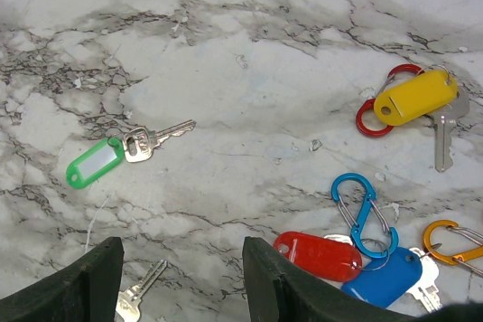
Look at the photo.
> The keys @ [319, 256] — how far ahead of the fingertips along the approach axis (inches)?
About 0.8 inches
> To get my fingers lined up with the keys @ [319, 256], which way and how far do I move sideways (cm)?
Right 7.4 centimetres
